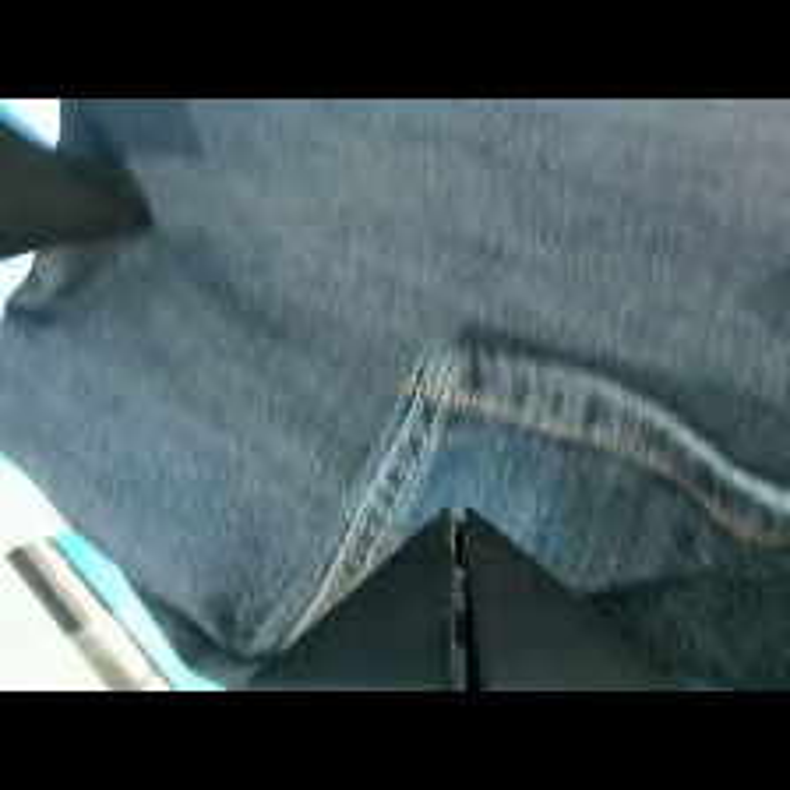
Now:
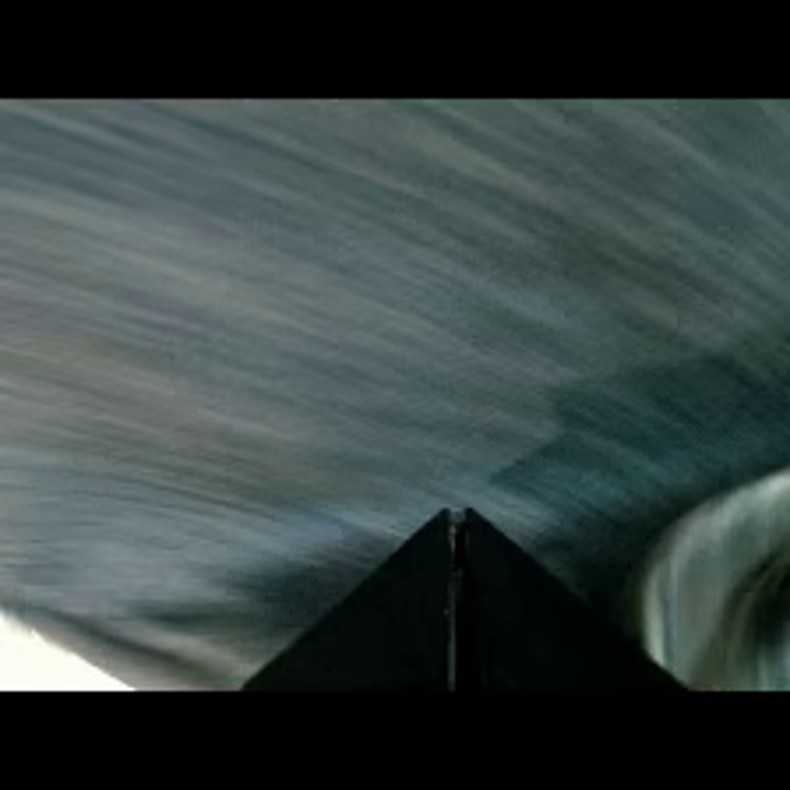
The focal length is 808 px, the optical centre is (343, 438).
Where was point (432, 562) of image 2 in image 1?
on the gripper
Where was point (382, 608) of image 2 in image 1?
on the gripper
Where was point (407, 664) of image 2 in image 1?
on the gripper
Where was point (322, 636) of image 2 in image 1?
on the gripper
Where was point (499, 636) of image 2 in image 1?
on the gripper
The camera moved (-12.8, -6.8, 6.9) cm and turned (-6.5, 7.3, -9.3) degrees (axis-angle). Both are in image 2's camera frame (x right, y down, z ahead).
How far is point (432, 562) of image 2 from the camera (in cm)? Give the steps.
Same point in image 1: it moves with the camera, so can't triangulate
Estimated depth ~ 13.5 cm
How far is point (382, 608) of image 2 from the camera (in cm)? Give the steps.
Same point in image 1: it moves with the camera, so can't triangulate
Estimated depth ~ 11.8 cm
